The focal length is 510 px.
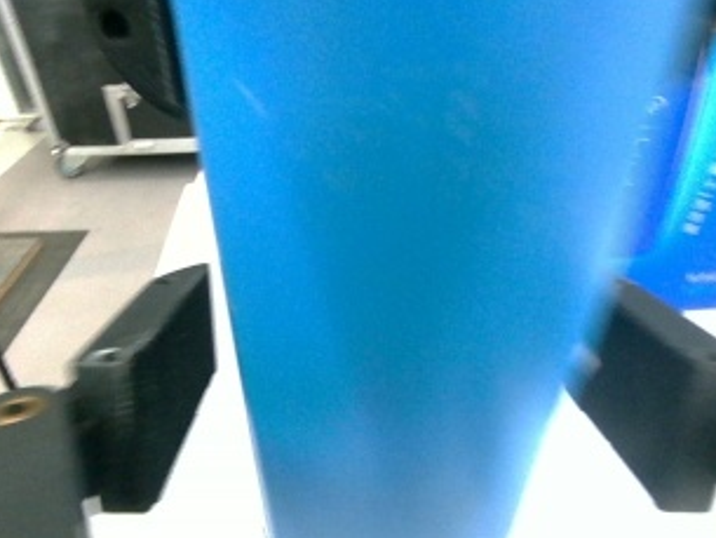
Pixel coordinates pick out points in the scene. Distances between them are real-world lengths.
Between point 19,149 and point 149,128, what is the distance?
2.544ft

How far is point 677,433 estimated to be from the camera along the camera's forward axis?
0.227 ft

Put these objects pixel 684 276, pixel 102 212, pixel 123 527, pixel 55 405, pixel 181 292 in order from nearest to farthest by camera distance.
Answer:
1. pixel 55 405
2. pixel 181 292
3. pixel 123 527
4. pixel 684 276
5. pixel 102 212

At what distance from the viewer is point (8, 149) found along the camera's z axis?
2230mm

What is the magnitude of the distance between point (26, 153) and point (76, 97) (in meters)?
0.532

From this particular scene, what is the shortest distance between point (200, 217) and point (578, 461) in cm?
31.6

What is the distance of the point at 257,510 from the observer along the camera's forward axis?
0.217 m

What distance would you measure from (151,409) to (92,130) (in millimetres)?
2189

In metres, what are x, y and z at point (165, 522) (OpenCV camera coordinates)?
(-0.082, 0.108, 0.212)

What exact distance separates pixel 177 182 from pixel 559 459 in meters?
1.924

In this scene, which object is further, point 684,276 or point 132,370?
point 684,276

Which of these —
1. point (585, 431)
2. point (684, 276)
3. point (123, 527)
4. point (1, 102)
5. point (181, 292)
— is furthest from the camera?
point (1, 102)

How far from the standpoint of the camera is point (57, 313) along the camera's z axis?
131.8 centimetres

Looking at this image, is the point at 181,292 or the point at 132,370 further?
the point at 181,292

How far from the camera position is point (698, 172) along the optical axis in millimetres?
262

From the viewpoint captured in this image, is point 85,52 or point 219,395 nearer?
point 219,395

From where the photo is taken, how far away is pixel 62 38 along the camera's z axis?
174.0 cm

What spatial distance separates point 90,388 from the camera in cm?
6.7

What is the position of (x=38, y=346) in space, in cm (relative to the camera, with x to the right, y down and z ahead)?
(-78.9, 19.2, 122.0)

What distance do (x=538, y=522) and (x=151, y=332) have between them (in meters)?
0.199

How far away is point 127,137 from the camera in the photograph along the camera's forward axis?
194.1 centimetres

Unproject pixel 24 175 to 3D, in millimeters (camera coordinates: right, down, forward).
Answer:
(-1356, -382, 2003)

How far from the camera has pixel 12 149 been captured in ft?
7.314
